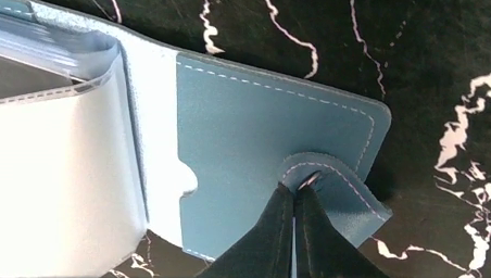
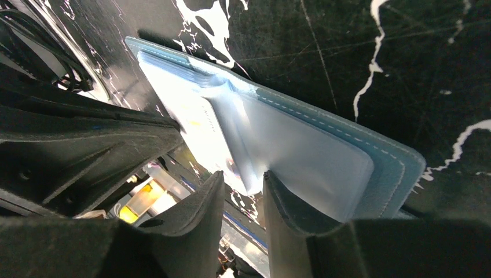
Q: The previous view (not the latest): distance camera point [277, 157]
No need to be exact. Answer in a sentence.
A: The depth at point [277, 157] is 14 centimeters.
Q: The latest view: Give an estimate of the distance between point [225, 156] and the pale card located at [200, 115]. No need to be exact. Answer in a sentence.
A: The distance separating point [225, 156] and the pale card located at [200, 115] is roughly 3 centimeters.
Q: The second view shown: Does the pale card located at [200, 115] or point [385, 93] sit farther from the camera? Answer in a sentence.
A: Comparing the pale card located at [200, 115] with point [385, 93], the object at greater depth is the pale card located at [200, 115].
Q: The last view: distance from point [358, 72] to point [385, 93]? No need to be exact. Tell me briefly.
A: Straight-line distance, point [358, 72] to point [385, 93]: 1 centimeter.
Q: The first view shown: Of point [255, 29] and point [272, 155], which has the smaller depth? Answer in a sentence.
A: When point [255, 29] and point [272, 155] are compared by distance to the camera, the closer is point [255, 29].
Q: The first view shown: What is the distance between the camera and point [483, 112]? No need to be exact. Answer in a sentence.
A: Measured from the camera, point [483, 112] is 11 centimeters away.
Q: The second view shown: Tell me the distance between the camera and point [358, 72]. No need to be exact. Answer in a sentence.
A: The range from the camera to point [358, 72] is 7 centimeters.
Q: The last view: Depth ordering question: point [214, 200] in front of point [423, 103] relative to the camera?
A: Nope.
